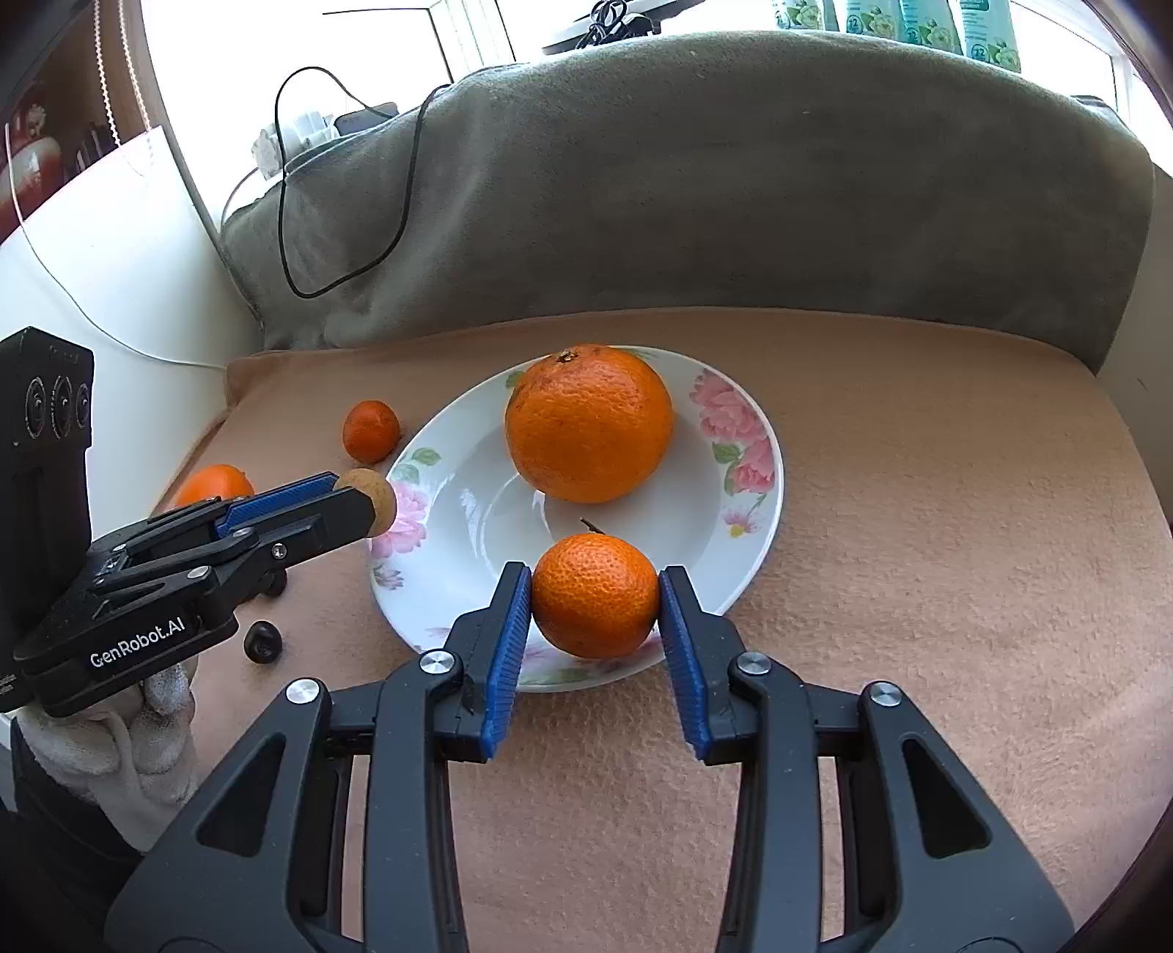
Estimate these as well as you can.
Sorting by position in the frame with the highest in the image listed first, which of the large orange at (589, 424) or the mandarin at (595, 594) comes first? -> the large orange
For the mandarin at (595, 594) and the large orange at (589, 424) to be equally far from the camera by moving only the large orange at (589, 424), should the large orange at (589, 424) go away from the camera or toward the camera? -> toward the camera
